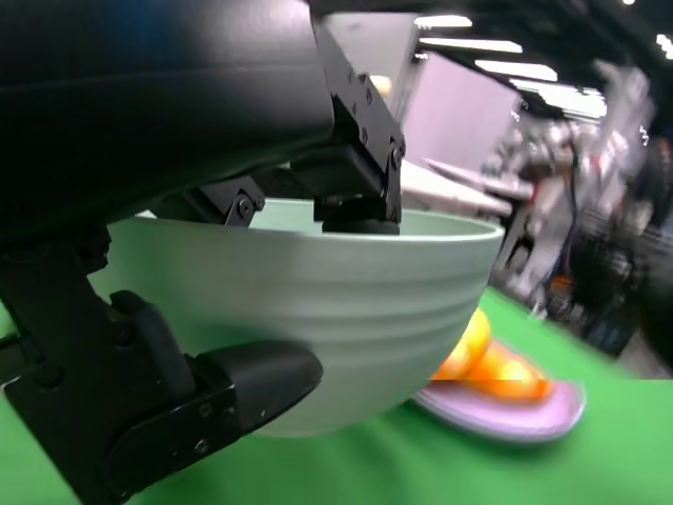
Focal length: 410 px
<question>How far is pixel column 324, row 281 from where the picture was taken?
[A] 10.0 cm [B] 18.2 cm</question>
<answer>[A]</answer>
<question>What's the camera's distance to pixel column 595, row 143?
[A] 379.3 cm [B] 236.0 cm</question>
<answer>[B]</answer>
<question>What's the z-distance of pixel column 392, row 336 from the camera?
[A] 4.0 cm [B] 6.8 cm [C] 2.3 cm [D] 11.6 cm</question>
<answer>[D]</answer>
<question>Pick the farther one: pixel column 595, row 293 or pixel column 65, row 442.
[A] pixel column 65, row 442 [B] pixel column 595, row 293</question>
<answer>[B]</answer>
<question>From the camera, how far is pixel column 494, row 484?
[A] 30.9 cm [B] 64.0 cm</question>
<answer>[A]</answer>
